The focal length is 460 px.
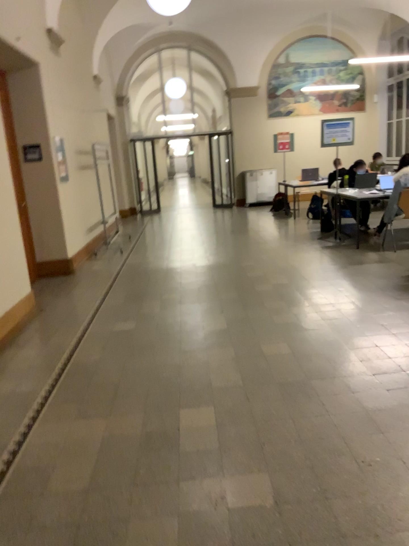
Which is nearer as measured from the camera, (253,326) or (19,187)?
(253,326)

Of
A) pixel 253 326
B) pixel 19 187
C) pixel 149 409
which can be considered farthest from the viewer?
pixel 19 187

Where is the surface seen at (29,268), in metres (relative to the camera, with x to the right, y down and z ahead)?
(-1.73, 0.02, 4.55)

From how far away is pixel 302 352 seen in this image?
3244mm

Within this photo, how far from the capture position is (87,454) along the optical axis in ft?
7.58

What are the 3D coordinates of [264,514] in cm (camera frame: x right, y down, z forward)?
(24, 97, 180)

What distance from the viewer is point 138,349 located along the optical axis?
141 inches

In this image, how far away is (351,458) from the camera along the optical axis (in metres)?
2.07

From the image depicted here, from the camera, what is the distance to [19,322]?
4.32 meters

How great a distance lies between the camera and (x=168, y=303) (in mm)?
4660

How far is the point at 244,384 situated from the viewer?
9.41 feet

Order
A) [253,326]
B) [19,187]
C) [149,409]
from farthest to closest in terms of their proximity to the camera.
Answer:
[19,187]
[253,326]
[149,409]

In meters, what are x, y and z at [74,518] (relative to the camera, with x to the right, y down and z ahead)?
(-0.53, 1.04, 1.88)

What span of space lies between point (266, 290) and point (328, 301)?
28.8 inches

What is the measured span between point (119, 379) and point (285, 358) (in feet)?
3.78

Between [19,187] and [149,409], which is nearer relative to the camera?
[149,409]

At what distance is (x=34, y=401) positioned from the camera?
2.93 metres

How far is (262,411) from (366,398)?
23.2 inches

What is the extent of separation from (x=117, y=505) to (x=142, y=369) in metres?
1.34

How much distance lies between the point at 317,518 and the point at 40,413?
174 cm

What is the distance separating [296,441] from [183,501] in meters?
0.64

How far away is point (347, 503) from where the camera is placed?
5.93ft
